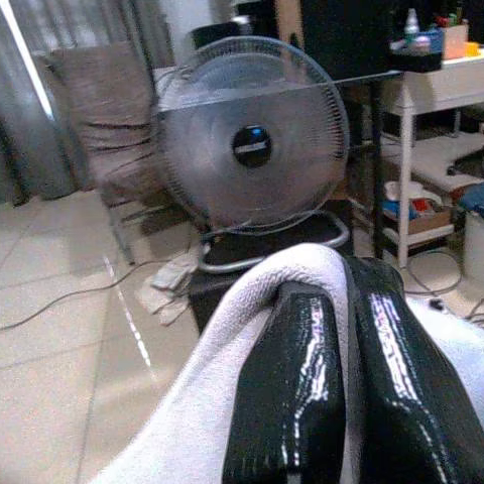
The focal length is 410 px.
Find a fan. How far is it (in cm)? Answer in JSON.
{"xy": [253, 131], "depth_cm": 91.8}
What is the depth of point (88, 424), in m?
1.043
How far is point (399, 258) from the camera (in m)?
1.440
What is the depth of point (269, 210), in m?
1.020
